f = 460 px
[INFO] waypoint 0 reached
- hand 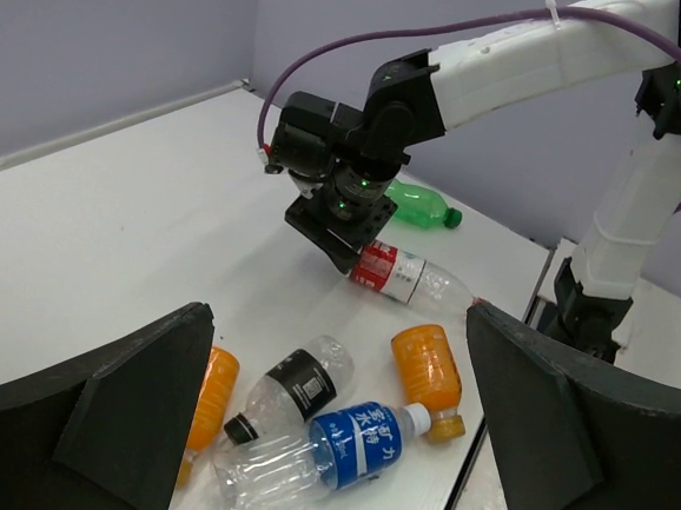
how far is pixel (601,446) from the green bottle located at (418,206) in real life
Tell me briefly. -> 68.2cm or so.
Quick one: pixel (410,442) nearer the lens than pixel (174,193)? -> yes
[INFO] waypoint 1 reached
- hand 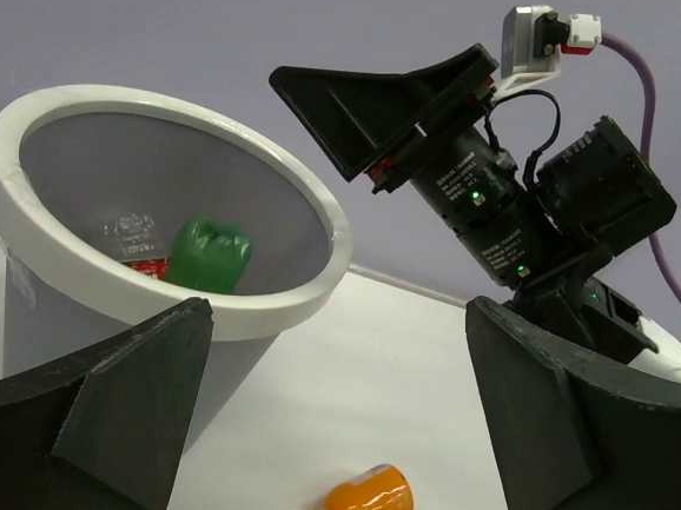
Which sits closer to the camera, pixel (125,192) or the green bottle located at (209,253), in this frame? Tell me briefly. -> The green bottle located at (209,253).
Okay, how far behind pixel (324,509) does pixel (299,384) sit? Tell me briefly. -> Around 14.5cm, I think.
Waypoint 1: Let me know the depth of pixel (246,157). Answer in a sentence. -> Its depth is about 44.5cm.
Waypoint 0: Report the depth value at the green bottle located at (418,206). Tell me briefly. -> 73.4cm or so.
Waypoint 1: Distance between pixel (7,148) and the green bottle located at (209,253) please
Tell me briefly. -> About 13.5cm, straight-line.
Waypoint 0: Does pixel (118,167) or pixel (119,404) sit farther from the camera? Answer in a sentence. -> The farther one is pixel (118,167).
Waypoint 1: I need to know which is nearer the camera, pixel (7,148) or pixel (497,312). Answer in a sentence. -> Pixel (497,312) sits closer.
